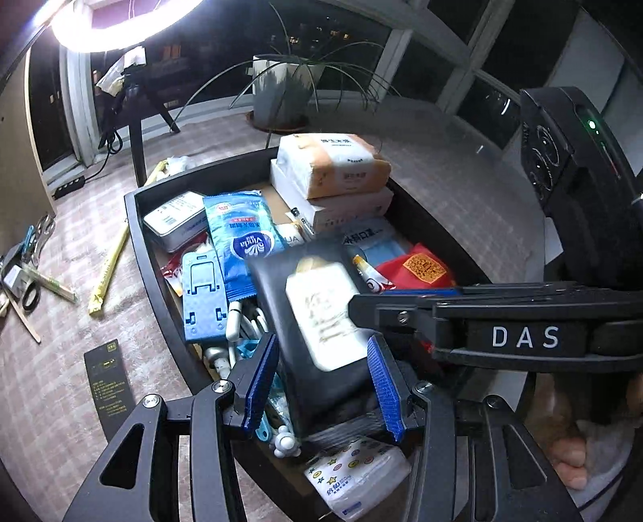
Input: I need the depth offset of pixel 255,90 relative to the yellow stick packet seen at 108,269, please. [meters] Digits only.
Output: 0.149
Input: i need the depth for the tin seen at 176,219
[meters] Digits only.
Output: 0.218
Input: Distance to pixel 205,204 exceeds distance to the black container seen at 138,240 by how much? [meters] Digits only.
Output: 0.045
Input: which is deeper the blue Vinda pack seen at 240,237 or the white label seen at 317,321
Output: blue Vinda pack
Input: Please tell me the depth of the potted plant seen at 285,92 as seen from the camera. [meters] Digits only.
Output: 0.346
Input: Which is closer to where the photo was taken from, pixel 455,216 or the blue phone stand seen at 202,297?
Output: blue phone stand seen at 202,297
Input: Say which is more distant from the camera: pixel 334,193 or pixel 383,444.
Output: pixel 334,193
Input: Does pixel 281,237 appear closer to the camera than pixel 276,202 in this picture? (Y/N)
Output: Y.
